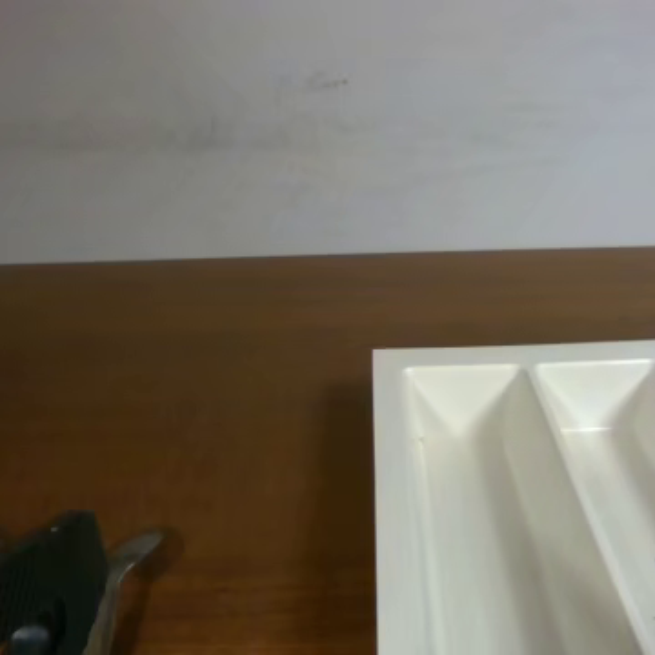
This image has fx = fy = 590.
TCP centering move for the spoon seen at (133, 552): Left by 126mm / down by 155mm
